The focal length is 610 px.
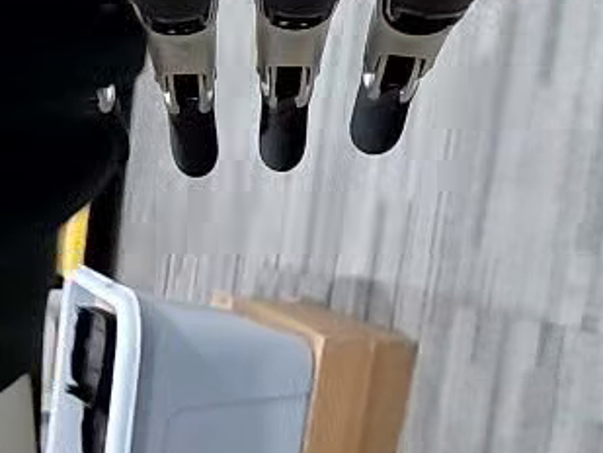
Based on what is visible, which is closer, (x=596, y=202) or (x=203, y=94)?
(x=203, y=94)

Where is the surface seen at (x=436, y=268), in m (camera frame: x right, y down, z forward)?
(0.178, 0.057, 0.838)

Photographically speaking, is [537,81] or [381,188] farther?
[381,188]

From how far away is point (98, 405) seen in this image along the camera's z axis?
0.84m

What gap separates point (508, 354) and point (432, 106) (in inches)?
13.33

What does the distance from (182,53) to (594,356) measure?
626 mm

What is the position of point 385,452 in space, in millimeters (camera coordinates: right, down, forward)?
(118, 319, 870)

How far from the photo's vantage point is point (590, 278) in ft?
2.16

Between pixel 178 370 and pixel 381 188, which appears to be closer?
pixel 178 370

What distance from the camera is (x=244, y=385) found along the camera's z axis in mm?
734

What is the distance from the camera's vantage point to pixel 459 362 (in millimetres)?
801

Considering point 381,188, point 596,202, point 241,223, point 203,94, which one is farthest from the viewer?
point 241,223

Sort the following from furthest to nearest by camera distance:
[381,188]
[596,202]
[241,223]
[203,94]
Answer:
[241,223] → [381,188] → [596,202] → [203,94]

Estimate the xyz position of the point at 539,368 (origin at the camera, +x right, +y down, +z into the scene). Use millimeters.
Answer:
(262, 158, 703)

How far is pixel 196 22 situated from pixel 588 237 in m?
0.62

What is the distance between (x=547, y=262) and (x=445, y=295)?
0.15 meters

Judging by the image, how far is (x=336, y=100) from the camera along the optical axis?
1050 mm

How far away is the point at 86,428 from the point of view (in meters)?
0.88

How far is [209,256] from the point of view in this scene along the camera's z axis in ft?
4.87

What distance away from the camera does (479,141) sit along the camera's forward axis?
78.4 cm

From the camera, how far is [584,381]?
658 millimetres

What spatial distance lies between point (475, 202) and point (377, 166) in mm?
200

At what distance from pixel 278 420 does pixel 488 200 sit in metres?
0.38
